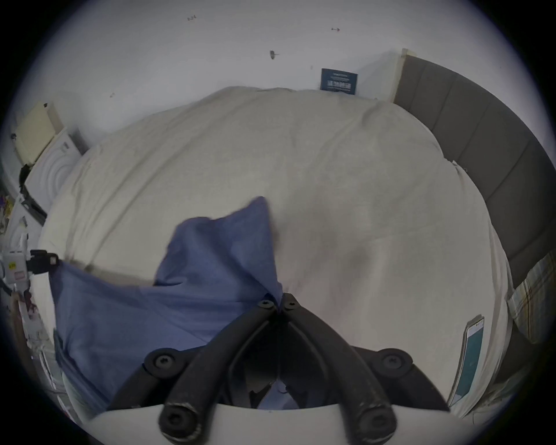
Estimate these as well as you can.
1. Which sits closer to the camera, point 220,191 or point 360,215, in this frame?
a. point 220,191
b. point 360,215
b
2. Tell me which of point 142,188 and point 417,271 is more distant from the lens.
a. point 417,271
b. point 142,188
b
3. So how far is point 411,159 from point 170,119?
a. 13.6 in
b. 30.0 in
c. 20.2 in
b
4. Using depth, how far is point 220,191 from point 142,188?
a. 13.6 in
b. 24.1 in
c. 4.3 in
d. 7.7 in
d
